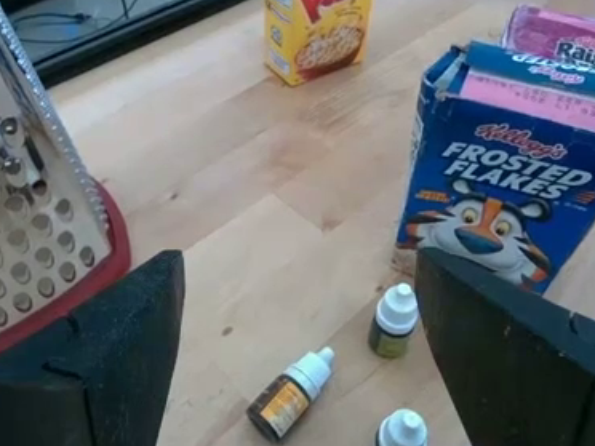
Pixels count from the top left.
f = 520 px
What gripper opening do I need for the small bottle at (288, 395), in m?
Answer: Something like 0.017 m.
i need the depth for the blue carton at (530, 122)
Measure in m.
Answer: Maybe 0.188 m.
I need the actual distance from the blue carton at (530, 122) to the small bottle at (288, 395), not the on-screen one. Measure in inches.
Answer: Around 5.8 in, point to point.
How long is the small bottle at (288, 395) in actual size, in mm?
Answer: I make the small bottle at (288, 395) about 48 mm.
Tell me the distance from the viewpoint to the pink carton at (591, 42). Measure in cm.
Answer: The depth is 21.9 cm.
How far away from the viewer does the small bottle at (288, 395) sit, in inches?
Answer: Roughly 8.8 in from the viewpoint.
